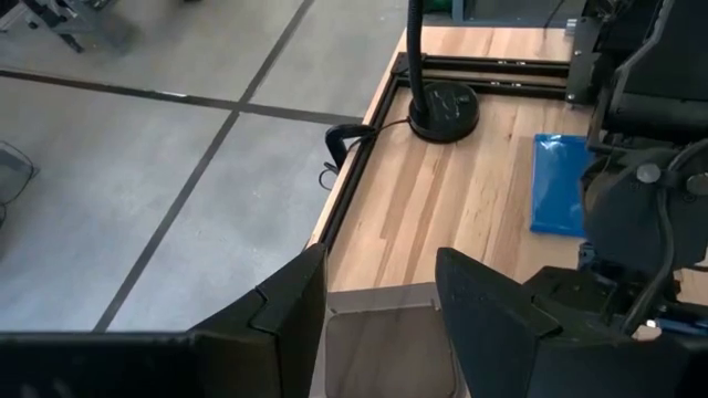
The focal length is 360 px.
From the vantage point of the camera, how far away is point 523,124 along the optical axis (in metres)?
0.616

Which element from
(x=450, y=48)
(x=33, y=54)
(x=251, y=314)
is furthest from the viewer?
(x=33, y=54)

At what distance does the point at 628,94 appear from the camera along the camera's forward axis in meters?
0.279

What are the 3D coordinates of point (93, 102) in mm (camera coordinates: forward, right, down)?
(2690, -2000, -761)

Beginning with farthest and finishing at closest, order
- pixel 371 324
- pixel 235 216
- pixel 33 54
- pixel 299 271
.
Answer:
pixel 33 54 > pixel 235 216 > pixel 371 324 > pixel 299 271

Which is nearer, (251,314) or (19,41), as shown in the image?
(251,314)

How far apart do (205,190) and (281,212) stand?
0.517 m

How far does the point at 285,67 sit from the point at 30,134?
206.0 cm

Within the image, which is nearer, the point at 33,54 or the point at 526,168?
the point at 526,168

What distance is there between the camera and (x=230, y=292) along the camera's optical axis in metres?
1.601

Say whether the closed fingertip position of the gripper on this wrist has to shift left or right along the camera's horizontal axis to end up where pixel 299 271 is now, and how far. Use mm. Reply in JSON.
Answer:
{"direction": "left", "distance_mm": 24}

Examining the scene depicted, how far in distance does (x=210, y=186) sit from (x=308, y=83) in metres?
0.853

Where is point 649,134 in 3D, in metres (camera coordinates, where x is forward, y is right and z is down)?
(0.277, 0.229, -0.053)

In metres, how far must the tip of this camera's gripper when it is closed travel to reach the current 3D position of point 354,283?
0.450

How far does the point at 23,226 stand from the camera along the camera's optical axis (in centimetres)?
217.3

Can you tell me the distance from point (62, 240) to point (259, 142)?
1.264 m

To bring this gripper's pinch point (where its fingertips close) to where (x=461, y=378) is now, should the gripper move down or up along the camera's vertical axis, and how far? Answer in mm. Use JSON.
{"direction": "down", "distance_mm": 204}

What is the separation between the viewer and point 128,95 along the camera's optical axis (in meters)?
2.620

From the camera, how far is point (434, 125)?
632 mm

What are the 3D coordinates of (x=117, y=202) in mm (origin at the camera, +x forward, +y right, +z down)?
(2073, -1395, 3)

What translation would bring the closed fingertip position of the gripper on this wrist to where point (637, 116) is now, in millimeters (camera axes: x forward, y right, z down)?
(166, 208, -86)

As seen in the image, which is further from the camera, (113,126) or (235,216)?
(113,126)

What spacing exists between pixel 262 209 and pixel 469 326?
1.783 metres

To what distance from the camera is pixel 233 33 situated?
8.887 ft

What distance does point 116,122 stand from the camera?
2488 millimetres

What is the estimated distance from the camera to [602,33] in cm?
51.6

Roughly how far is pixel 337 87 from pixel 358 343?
1.846 m
